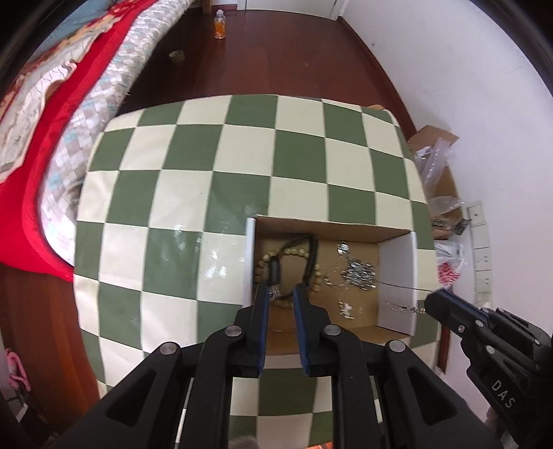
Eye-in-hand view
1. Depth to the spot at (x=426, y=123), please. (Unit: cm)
75.9 cm
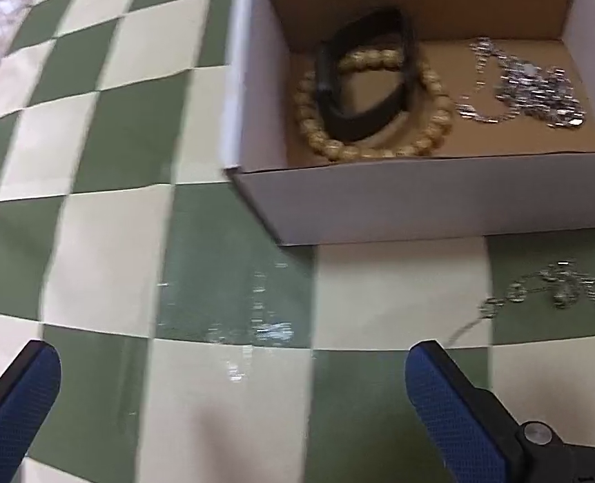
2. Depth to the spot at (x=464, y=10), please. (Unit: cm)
18.9 cm
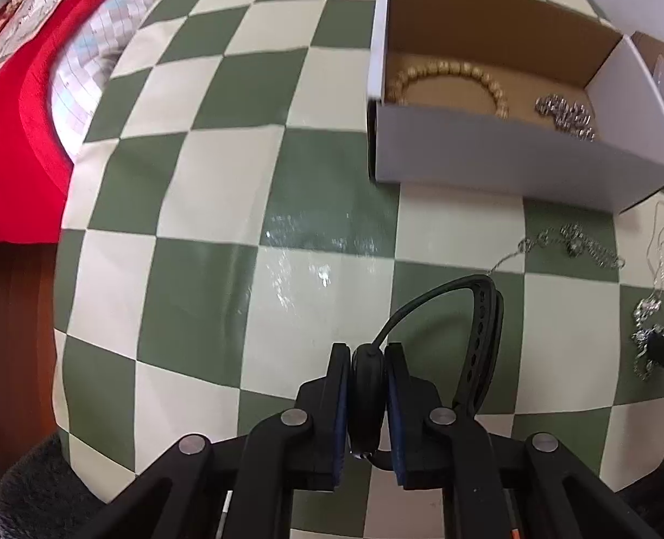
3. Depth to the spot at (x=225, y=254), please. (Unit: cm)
18.7 cm
